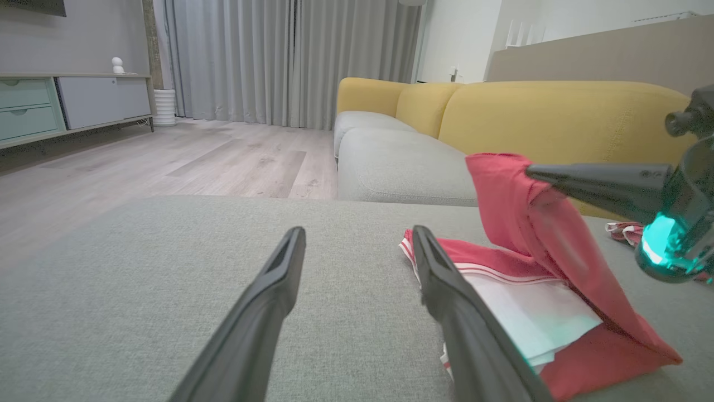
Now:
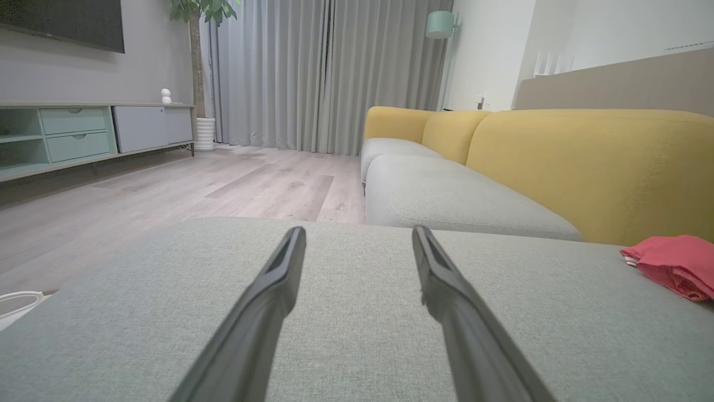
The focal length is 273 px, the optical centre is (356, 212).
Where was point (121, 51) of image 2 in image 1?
[62, 14]
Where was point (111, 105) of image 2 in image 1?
[54, 76]
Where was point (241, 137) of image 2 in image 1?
[205, 111]
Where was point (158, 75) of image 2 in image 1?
[107, 41]
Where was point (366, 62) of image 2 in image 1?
[338, 29]
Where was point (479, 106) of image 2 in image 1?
[453, 78]
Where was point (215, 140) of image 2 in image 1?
[177, 114]
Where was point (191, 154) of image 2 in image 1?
[150, 129]
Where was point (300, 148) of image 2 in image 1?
[270, 122]
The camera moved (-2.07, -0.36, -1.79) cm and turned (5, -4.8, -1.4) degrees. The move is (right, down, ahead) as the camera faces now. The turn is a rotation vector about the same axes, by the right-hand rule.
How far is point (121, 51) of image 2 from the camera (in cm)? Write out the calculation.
Same point in image 1: (62, 14)
Lens distortion: too large to triangulate
Estimated depth ≈ 201.3 cm
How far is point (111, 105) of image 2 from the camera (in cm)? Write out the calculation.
Same point in image 1: (54, 76)
Lens distortion: too large to triangulate
Estimated depth ≈ 170.8 cm
